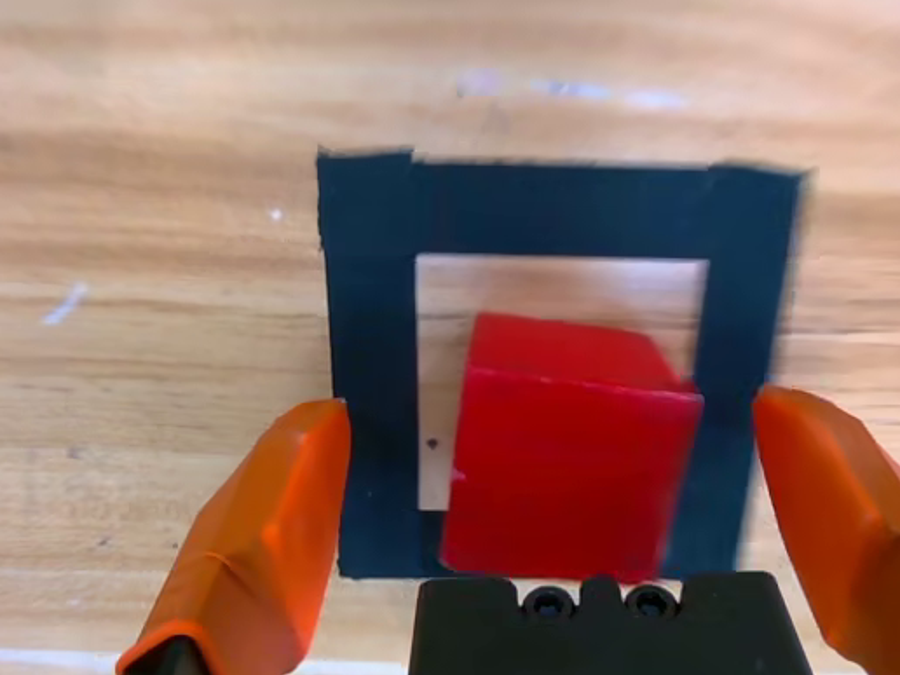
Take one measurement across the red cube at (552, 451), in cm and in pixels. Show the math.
Actual span ≈ 3.7 cm
Edges: (458, 439), (684, 470)
Apparent span = √((684 - 458)² + (470 - 439)²) = 228 px
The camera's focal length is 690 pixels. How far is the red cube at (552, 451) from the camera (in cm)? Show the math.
Distance from the camera = focal length · actual span / apparent span = 690 · 3.7 / 228 = 11.2 cm
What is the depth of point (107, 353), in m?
0.156
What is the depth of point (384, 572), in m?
0.175
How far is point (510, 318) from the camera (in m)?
0.149
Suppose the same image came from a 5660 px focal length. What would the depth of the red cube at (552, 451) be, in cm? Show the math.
Distance from the camera = focal length · actual span / apparent span = 5660 · 3.7 / 228 = 91.9 cm
